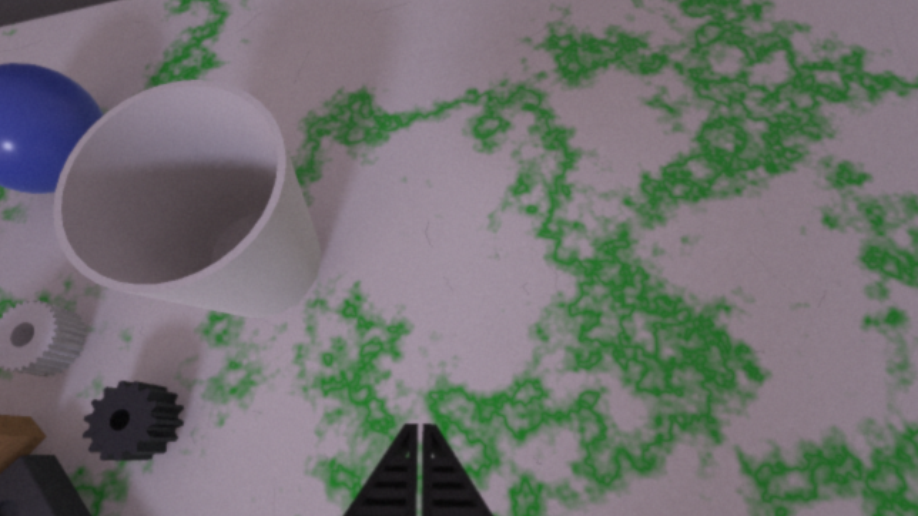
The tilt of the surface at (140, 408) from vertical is 89°.
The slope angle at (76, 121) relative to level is 76°.
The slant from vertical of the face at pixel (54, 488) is 0°.
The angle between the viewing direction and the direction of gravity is 20°.
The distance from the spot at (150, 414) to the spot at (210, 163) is 0.11 meters.
